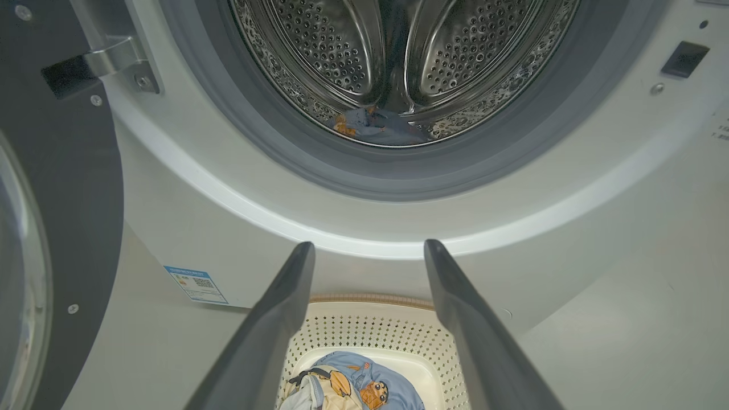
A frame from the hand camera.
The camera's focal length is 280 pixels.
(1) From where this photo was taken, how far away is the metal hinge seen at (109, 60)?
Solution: 17.1 cm
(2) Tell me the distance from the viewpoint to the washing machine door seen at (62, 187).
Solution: 16.7 cm
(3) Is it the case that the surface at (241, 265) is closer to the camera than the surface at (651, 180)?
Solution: no
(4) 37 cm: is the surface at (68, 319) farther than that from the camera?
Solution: no
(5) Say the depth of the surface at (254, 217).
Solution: 30.4 cm
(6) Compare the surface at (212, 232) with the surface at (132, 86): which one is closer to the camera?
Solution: the surface at (132, 86)
